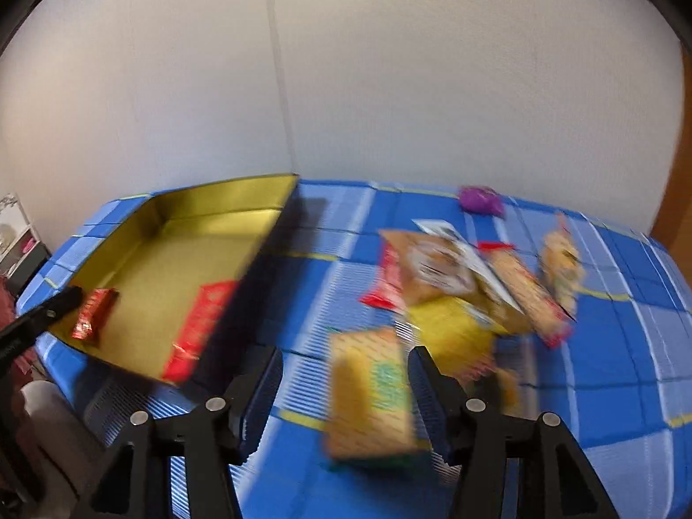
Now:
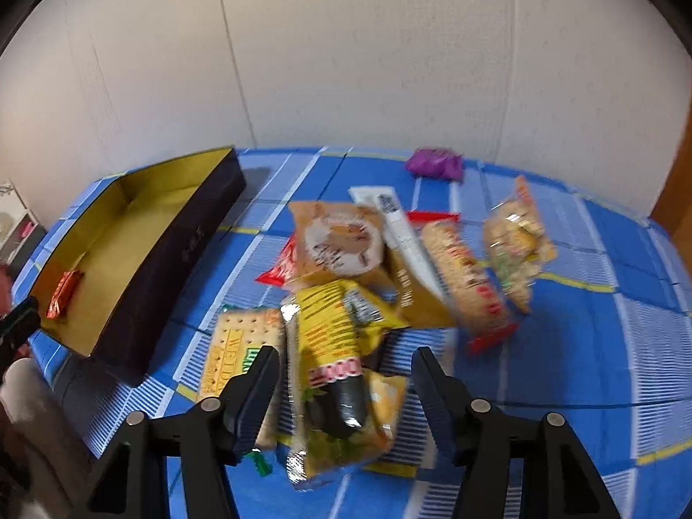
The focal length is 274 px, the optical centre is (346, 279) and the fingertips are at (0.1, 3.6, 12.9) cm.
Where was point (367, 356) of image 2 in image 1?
[490, 357]
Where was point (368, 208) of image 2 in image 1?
[446, 238]
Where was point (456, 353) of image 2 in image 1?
[536, 354]
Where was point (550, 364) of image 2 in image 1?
[597, 356]
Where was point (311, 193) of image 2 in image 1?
[379, 224]
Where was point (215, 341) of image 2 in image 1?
[336, 361]
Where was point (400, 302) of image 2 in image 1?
[495, 315]
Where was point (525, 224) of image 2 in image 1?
[567, 250]
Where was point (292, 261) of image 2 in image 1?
[391, 284]
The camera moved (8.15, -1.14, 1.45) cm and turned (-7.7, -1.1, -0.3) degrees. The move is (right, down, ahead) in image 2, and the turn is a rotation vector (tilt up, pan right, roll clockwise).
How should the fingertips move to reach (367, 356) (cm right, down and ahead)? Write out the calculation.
In image 1: (490, 357)
Lens distortion: too large to triangulate
Estimated depth ≈ 13.8 cm
Right of the camera = (x - centre x) · depth / focal length = (367 - 346) · 13.8 / 274 = 1.1 cm
Down from the camera = (y - centre y) · depth / focal length = (356 - 279) · 13.8 / 274 = 3.9 cm
From the fingertips = (right, down, depth) - fingertips = (1.1, 3.9, 13.8) - (0.1, 3.6, 12.9) = (1.0, 0.3, 0.9) cm
If I closed now, would that point be between the fingertips? maybe
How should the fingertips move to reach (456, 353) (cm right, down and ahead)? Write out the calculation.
In image 1: (536, 354)
Lens distortion: too large to triangulate
Estimated depth ≈ 16.2 cm
Right of the camera ≈ 7.1 cm
Down from the camera ≈ 4.8 cm
From the fingertips = (right, down, depth) - fingertips = (7.1, 4.8, 16.2) - (0.1, 3.6, 12.9) = (7.0, 1.2, 3.3) cm
If I closed now, would that point be between the fingertips? no
